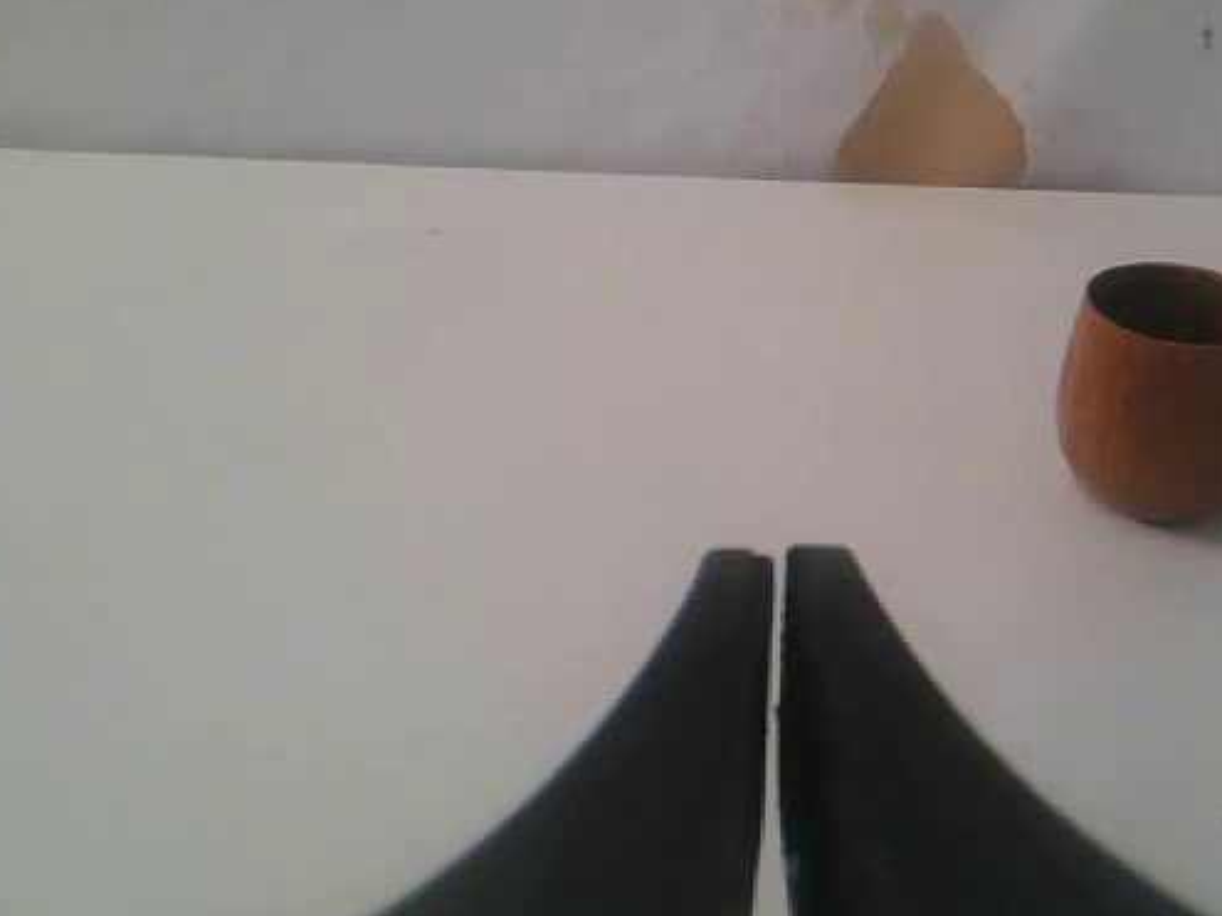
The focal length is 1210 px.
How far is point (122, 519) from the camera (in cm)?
44.2
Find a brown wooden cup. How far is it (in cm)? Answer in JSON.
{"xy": [1168, 393], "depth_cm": 41.0}
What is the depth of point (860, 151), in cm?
73.8
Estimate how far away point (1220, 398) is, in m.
0.410
